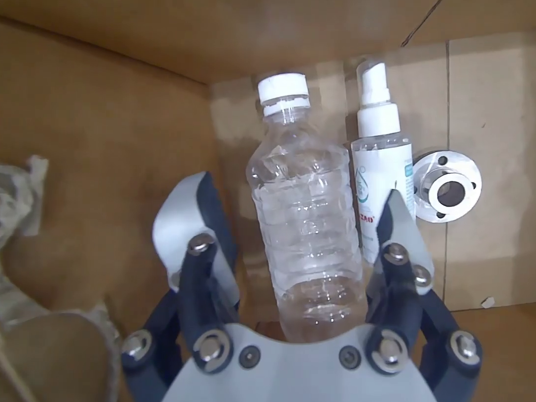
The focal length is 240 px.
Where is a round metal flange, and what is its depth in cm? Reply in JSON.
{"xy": [447, 180], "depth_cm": 15.7}
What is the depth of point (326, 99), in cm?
17.5
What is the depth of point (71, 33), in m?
0.08
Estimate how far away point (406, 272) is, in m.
0.08
